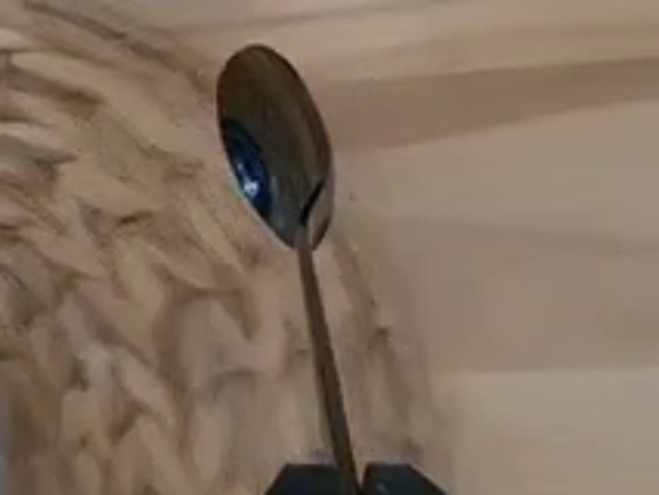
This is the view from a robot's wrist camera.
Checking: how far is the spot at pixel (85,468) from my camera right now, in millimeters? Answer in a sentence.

From where the picture was taken, the spot at pixel (85,468) is about 283 mm away.

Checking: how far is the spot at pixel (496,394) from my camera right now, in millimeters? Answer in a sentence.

From where the picture was taken, the spot at pixel (496,394) is about 286 mm away.

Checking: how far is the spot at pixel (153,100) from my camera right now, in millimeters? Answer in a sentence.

From where the picture was taken, the spot at pixel (153,100) is about 313 mm away.

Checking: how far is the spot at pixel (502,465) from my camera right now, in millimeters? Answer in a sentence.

From where the picture was taken, the spot at pixel (502,465) is about 280 mm away.

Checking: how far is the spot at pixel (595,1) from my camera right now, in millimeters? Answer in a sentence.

From where the picture was taken, the spot at pixel (595,1) is about 320 mm away.

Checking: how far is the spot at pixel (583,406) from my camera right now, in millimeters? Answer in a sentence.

From where the picture was taken, the spot at pixel (583,406) is about 283 mm away.

